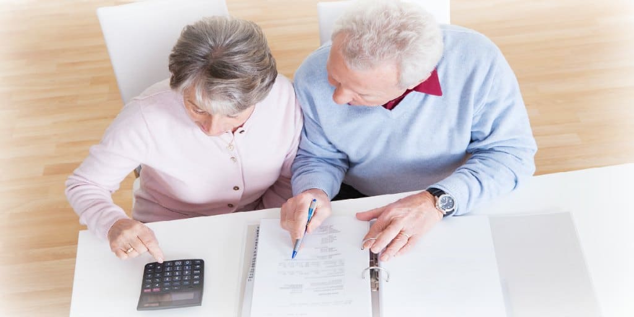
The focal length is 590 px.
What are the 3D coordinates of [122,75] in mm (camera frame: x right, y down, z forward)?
(-643, -273, 1946)

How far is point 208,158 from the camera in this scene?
67.2 inches

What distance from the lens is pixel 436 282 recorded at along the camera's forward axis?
53.1 inches

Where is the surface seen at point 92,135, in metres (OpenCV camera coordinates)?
(-1.17, -0.12, 3.07)

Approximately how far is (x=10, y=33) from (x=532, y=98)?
3.21m

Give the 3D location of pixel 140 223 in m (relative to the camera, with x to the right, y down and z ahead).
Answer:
(-0.45, 0.17, 1.51)

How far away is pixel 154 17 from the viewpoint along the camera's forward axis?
1.89 metres

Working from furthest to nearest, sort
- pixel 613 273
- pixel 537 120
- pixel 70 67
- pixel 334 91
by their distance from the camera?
pixel 70 67, pixel 537 120, pixel 334 91, pixel 613 273

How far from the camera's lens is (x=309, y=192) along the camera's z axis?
161 cm

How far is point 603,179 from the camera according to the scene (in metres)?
1.53

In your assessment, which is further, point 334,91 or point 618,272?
point 334,91

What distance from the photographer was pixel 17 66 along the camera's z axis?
353 centimetres

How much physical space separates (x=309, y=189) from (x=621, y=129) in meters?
1.91

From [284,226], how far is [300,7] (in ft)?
8.08

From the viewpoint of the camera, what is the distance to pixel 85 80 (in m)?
3.40

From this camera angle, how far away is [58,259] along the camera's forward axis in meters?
2.55

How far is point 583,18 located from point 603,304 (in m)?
2.58

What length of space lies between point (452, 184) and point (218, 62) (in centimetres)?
67

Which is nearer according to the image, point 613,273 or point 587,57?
point 613,273

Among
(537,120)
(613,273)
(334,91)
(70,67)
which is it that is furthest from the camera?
(70,67)

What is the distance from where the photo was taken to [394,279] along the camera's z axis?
1.37 m

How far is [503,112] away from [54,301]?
6.23 ft
